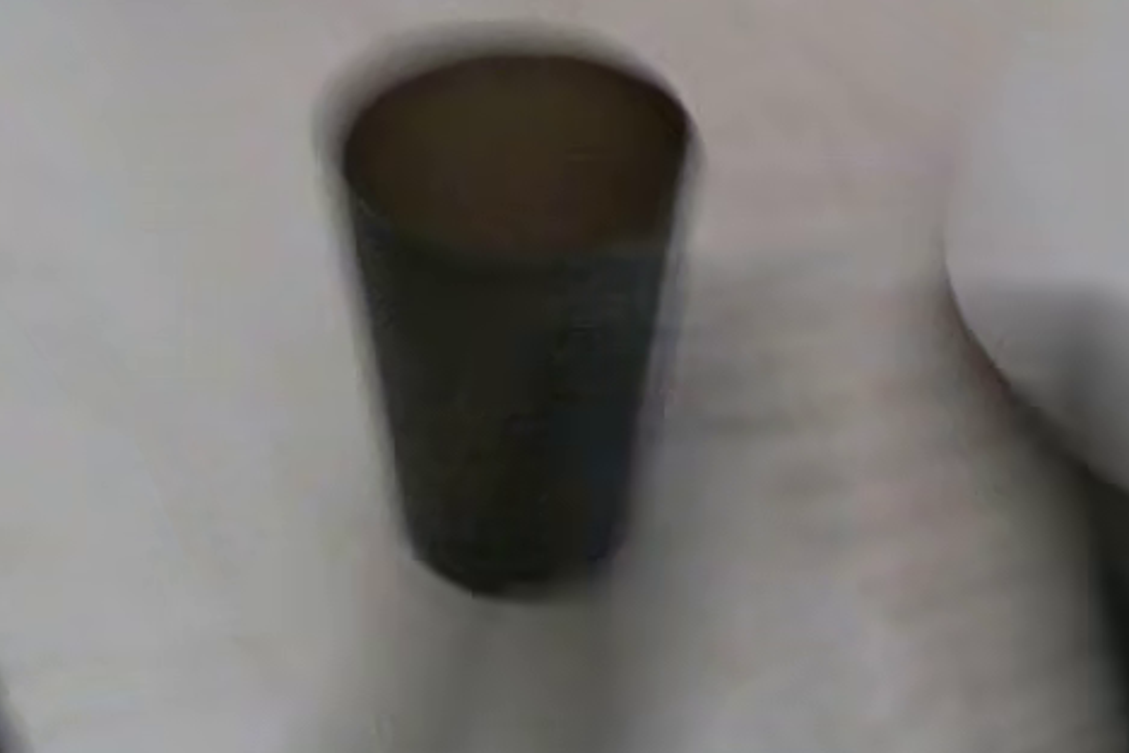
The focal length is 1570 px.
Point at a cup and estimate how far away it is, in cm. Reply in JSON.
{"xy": [513, 311], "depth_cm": 30.9}
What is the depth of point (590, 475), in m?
0.358
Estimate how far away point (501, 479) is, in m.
0.350
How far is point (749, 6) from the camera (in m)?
0.600
